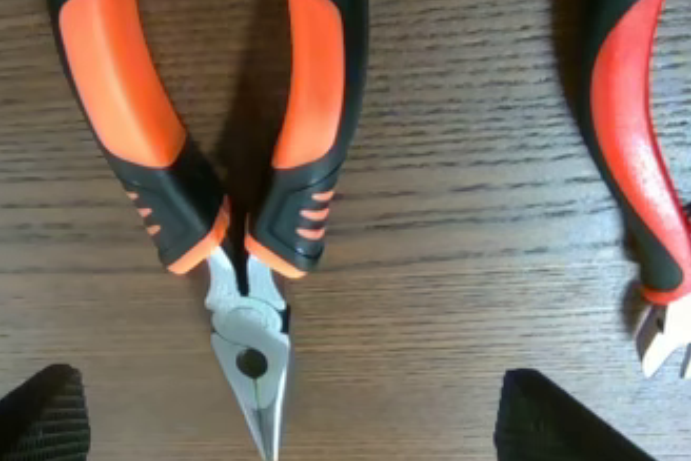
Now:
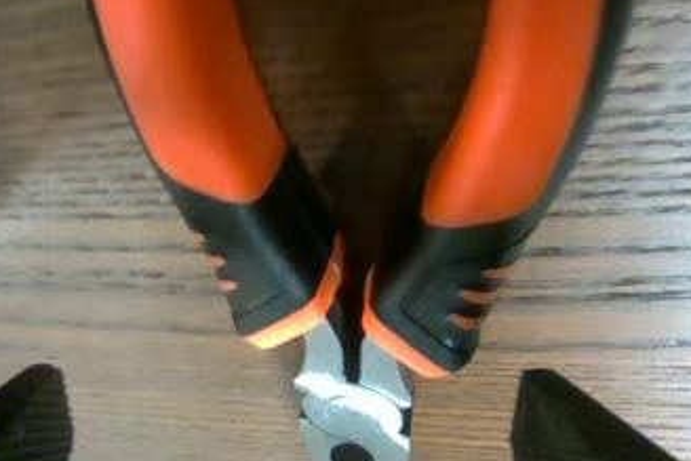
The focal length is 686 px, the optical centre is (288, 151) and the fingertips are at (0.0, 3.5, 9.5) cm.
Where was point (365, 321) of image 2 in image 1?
[247, 244]
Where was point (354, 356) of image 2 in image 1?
[243, 274]
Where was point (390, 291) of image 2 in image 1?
[260, 218]
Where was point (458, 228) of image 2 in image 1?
[294, 167]
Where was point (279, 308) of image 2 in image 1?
[188, 241]
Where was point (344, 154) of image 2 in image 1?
[208, 130]
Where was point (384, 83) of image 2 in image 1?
[232, 83]
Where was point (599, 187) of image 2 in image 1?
[363, 153]
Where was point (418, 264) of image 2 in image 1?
[274, 195]
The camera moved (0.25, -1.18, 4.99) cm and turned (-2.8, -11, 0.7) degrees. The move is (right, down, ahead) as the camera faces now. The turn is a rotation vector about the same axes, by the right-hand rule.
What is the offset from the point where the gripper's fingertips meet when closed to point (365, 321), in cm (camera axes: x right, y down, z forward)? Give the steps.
Match in image 1: (247, 244)
Lens distortion: small
Corrected for the turn = (247, 244) rotated by (2.8, 11, -0.7) degrees = (380, 210)
Disparity in y = 210 - 321 = -111 px
Pixels from centre = 210 - 151 = 59 px
Depth = (focal length * move down - pixels from centre * move ahead) / disparity = (686 * (-1.18) - 59 * 4.99) / (-111) = (-809.48 - 294.41) / (-111) = -1103.89 / (-111) = 9.9 cm
Right of the camera = (x - centre x) * depth / focal length = (365 - 288) * 9.9 / 686 = 1.1 cm
Down from the camera = (y - centre y) * depth / focal length = (321 - 151) * 9.9 / 686 = 2.5 cm
From the fingertips = (right, down, depth) - fingertips = (1.1, 2.5, 9.9) - (0.0, 3.5, 9.5) = (1.1, -1.0, 0.4) cm
Between the fingers? maybe
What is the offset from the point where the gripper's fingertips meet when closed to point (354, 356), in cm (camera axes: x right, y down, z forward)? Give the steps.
Match in image 1: (243, 274)
Lens distortion: small
Corrected for the turn = (243, 274) rotated by (2.8, 11, -0.7) degrees = (376, 240)
Disparity in y = 240 - 356 = -116 px
Pixels from centre = 240 - 151 = 89 px
Depth = (focal length * move down - pixels from centre * move ahead) / disparity = (686 * (-1.18) - 89 * 4.99) / (-116) = (-809.48 - 444.11) / (-116) = -1253.59 / (-116) = 10.8 cm
Right of the camera = (x - centre x) * depth / focal length = (354 - 288) * 10.8 / 686 = 1.0 cm
Down from the camera = (y - centre y) * depth / focal length = (356 - 151) * 10.8 / 686 = 3.2 cm
From the fingertips = (right, down, depth) - fingertips = (1.0, 3.2, 10.8) - (0.0, 3.5, 9.5) = (1.0, -0.3, 1.3) cm
Between the fingers? maybe
